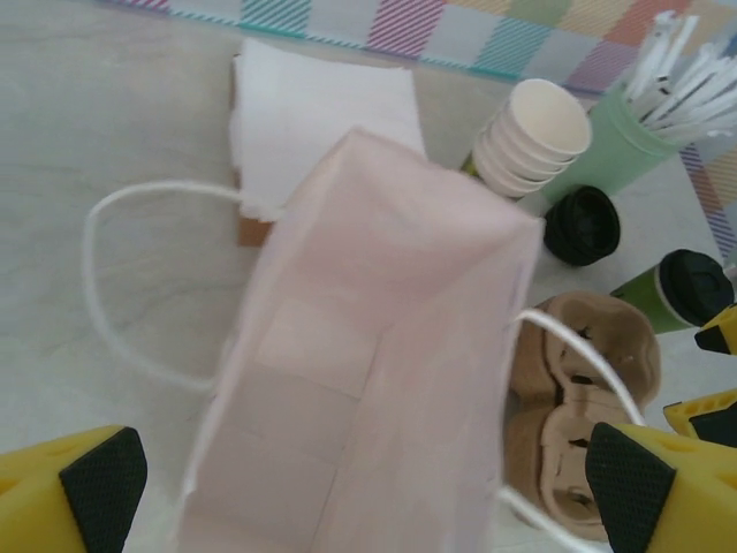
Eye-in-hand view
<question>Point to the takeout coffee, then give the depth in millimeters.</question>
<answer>column 689, row 288, 466 mm</answer>
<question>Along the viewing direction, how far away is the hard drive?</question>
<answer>This image doesn't seem to have a hard drive in it.</answer>
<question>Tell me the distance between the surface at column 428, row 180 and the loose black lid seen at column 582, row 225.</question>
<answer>412 mm</answer>
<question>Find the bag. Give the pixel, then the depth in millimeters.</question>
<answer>column 380, row 380, 415 mm</answer>
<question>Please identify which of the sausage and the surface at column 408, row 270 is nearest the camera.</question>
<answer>I can't find the sausage in this picture.</answer>
